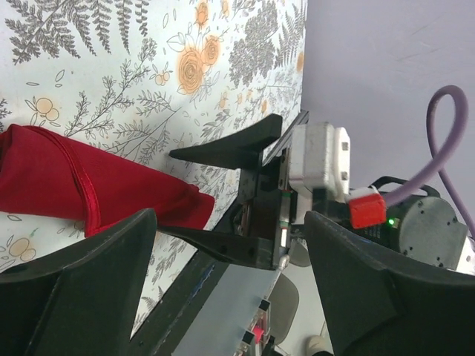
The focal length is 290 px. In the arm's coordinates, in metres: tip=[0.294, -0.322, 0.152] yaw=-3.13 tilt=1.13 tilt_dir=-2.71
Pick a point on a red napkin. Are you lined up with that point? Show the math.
Red napkin: pixel (55, 176)
Going straight down, the gripper lands at: (93, 173)
Gap right in the picture: about -0.025 m
Gap up in the picture: about 0.010 m
Picture right, in the arm's axes = (cos(yaw), sin(yaw)) = (cos(-3.13), sin(-3.13)) = (-1.000, -0.012)
Picture up, in the arm's axes = (-sin(yaw), cos(yaw)) = (0.012, -1.000)
Move = gap right * picture right + gap up * picture up = -0.025 * (-1.000, -0.012) + 0.010 * (0.012, -1.000) = (0.025, -0.010) m
Goal = tip + move = (0.294, -0.322) + (0.025, -0.010) = (0.319, -0.332) m
Distance to move = sqrt(0.025^2 + (-0.010)^2) = 0.027 m
Lined up (within 0.02 m)? 0.027 >= 0.02, so no
